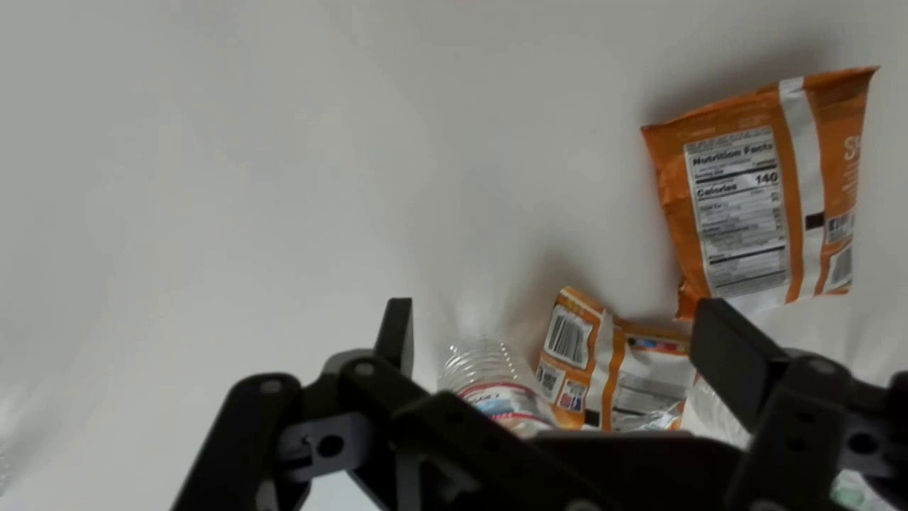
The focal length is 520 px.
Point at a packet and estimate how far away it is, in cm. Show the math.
Pixel: (757, 155)
Endpoints: (757, 90), (797, 299)
Apparent size = √((797 − 757)² + (299 − 90)²) = 213 px
Actual size ≈ 13.8 cm
Distance = focal length × actual size ÷ apparent size = 520 × 13.8 ÷ 213 = 33.7 cm
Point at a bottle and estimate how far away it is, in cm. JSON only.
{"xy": [486, 373], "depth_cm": 28.1}
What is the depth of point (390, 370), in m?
0.12
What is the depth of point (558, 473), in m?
0.08
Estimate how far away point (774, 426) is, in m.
0.09
